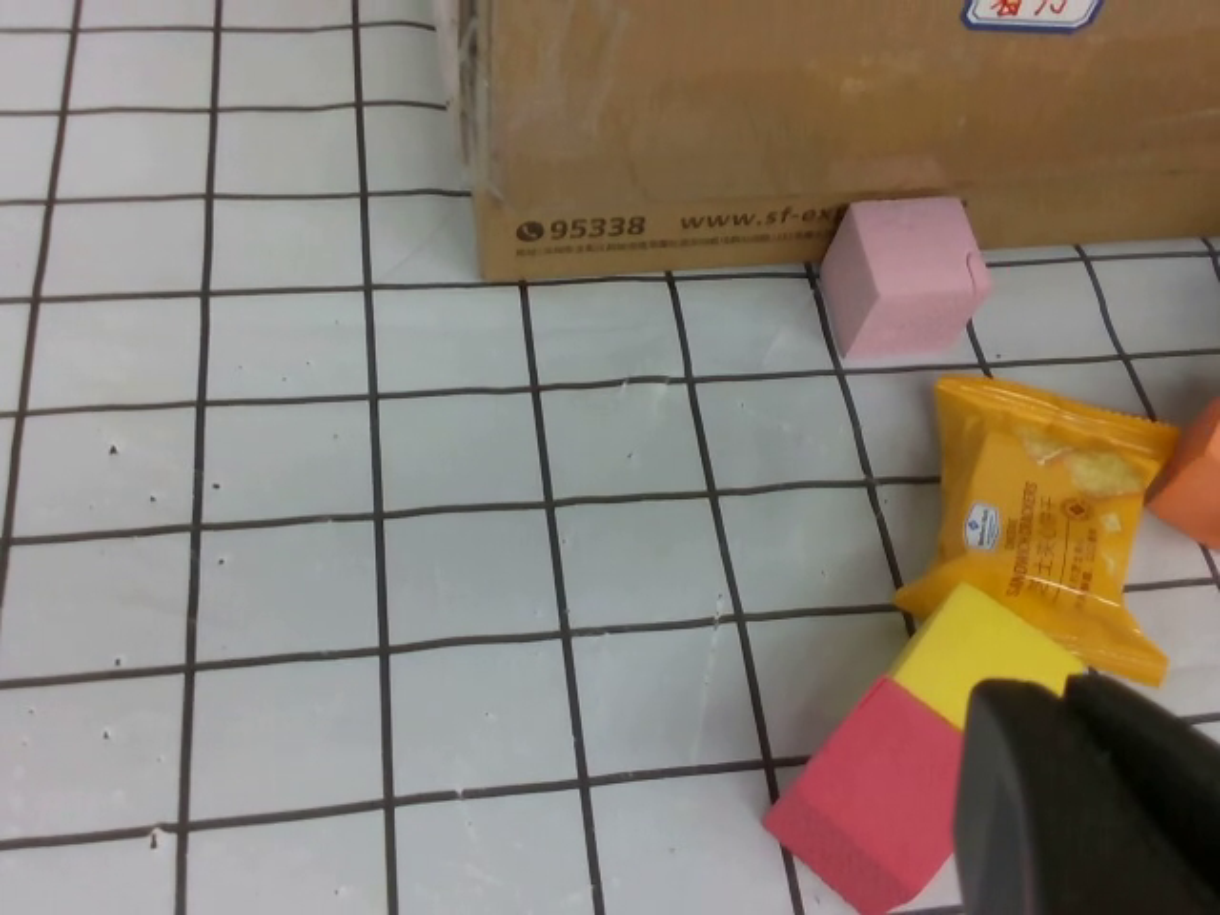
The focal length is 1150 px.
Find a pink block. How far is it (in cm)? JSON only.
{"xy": [904, 271], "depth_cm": 35.9}
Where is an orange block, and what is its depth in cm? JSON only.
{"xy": [1184, 496], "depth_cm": 35.6}
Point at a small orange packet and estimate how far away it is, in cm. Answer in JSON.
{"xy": [1049, 475], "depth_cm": 33.3}
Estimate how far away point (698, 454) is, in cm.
36.0
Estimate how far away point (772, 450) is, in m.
0.364
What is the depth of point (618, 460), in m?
0.356
